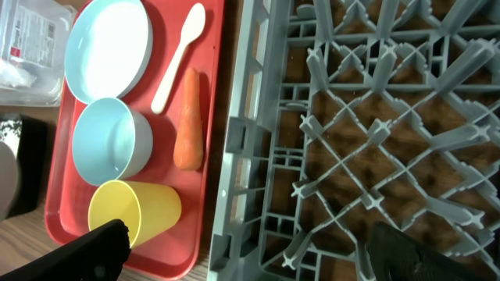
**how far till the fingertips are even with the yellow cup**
Roughly 133 mm.

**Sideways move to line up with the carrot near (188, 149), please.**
Left: 70 mm.

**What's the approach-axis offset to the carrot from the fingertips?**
Roughly 192 mm.

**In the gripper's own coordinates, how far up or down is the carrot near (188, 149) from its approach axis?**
Down: 62 mm.

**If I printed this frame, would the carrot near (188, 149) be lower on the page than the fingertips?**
No.

